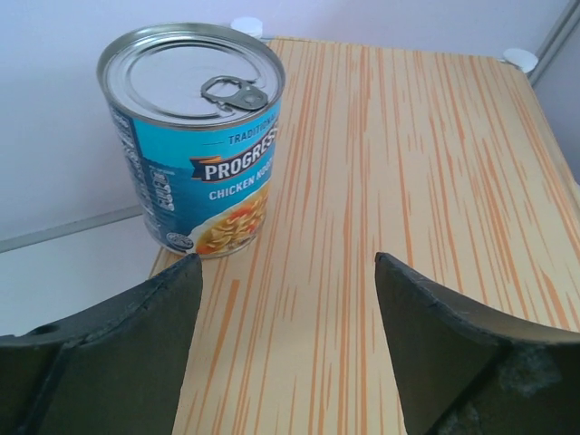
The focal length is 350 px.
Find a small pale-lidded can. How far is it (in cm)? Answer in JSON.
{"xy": [192, 90], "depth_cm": 16.2}
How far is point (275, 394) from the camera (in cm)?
18.4
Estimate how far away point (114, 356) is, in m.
0.075
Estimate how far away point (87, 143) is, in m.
0.500
